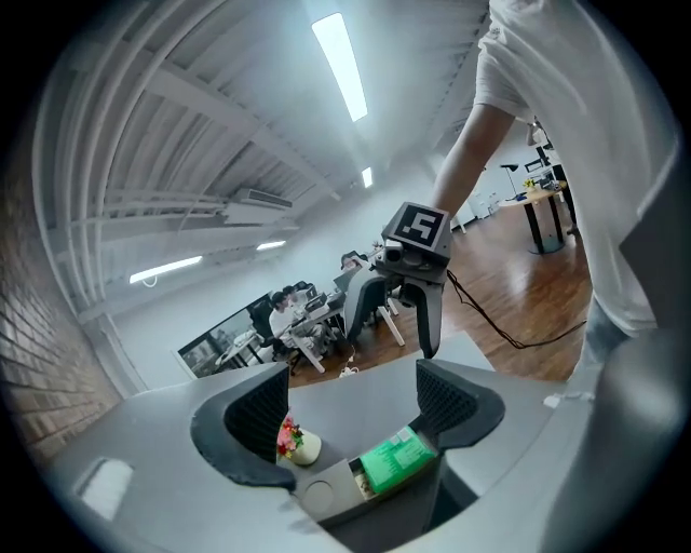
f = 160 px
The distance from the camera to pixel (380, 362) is 166 cm.
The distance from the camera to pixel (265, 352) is 363 cm.
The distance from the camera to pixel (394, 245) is 20 cm.
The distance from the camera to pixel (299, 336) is 217 cm.
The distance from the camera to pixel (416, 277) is 20 cm.
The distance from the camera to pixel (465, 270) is 231 cm.
